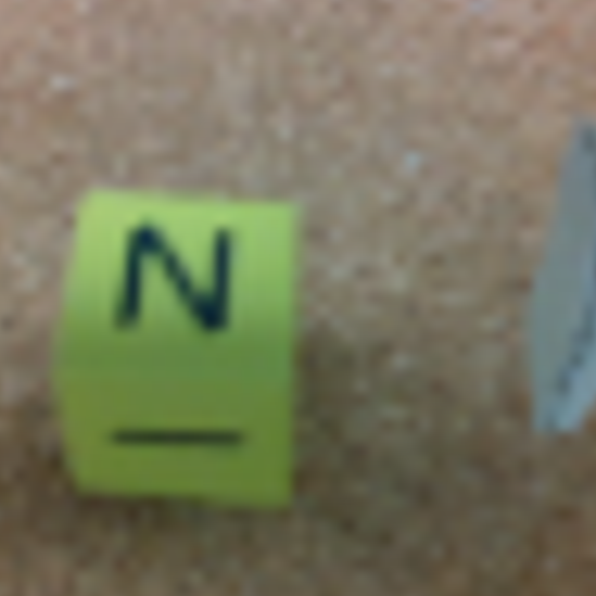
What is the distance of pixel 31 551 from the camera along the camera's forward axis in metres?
0.198

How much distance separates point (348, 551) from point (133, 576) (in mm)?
33

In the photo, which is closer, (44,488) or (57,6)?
(44,488)

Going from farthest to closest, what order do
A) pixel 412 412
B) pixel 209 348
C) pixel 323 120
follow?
pixel 323 120, pixel 412 412, pixel 209 348

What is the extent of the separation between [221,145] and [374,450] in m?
0.073

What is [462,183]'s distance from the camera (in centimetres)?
25.0

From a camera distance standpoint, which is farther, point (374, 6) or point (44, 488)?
point (374, 6)

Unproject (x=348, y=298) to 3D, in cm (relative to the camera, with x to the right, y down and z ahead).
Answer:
(0.9, 0.0, 23.2)

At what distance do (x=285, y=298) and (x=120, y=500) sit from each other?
0.045 meters

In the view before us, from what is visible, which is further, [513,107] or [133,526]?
[513,107]

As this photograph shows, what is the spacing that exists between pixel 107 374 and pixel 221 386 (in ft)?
0.051

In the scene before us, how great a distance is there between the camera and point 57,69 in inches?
10.45

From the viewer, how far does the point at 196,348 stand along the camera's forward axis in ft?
0.588

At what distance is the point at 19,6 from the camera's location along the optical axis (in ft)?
0.909

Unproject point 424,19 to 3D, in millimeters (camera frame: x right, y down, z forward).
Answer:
(26, -58, 279)

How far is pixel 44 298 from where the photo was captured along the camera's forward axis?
229 millimetres

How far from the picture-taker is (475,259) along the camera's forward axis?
23.8 centimetres

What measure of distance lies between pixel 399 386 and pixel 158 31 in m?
0.098

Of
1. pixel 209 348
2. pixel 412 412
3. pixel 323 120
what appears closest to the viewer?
pixel 209 348

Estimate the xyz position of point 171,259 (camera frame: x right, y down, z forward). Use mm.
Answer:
(-18, -5, 188)

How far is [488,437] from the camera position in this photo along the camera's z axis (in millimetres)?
214

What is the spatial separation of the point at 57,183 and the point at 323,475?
0.258ft

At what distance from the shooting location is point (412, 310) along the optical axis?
0.231 meters
